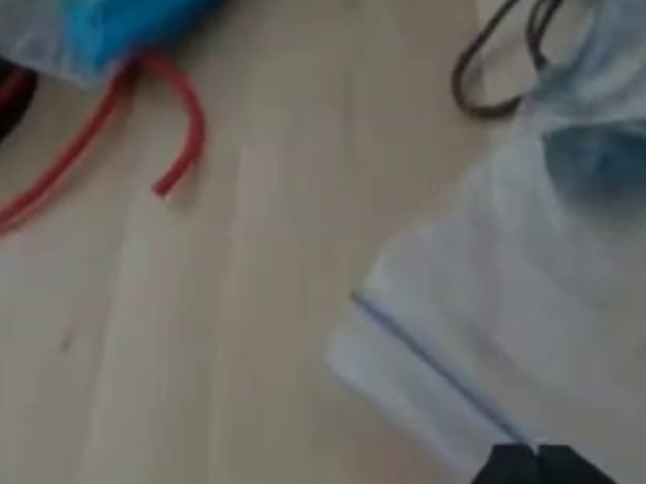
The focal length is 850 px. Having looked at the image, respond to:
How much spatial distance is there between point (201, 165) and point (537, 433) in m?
0.16

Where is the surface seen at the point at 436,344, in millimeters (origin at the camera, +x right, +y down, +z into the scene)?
(29, 26, 210)

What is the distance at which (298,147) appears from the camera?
282mm

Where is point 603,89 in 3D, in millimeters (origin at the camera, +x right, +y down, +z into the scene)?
(78, -42, 230)

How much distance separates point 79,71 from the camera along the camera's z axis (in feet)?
1.08

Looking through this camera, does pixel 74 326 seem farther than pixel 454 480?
Yes

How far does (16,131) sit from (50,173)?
0.167ft

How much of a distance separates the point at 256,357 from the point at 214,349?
0.02 metres

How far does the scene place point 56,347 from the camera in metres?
0.28

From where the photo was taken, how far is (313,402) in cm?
22.0

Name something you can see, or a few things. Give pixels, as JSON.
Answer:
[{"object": "red cord", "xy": [22, 191]}]

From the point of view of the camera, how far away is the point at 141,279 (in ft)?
0.93

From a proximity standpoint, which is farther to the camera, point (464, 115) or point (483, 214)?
point (464, 115)

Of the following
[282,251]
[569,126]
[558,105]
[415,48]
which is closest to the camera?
[569,126]

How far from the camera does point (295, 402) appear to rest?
22.3 centimetres

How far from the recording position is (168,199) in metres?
0.30

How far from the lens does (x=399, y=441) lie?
0.654ft

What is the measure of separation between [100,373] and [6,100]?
16.1 centimetres
